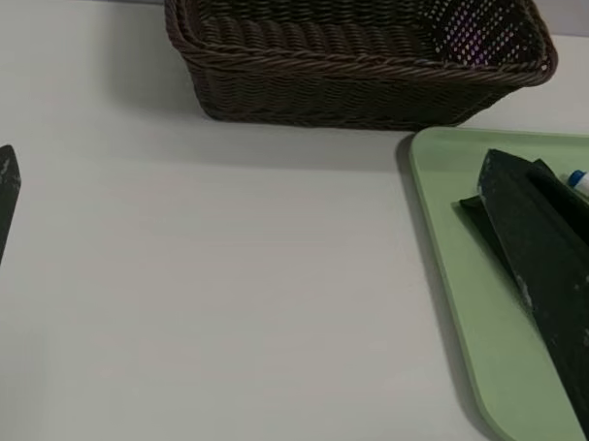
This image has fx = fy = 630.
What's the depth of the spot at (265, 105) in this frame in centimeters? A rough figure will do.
50 cm

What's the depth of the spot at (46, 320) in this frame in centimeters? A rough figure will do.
39 cm

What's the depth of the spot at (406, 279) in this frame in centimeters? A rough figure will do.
46 cm

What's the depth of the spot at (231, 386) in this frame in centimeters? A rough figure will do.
39 cm

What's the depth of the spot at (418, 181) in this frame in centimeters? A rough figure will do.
51 cm

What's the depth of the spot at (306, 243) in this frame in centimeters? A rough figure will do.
46 cm

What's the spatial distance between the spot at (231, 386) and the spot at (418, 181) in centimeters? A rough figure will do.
22 cm

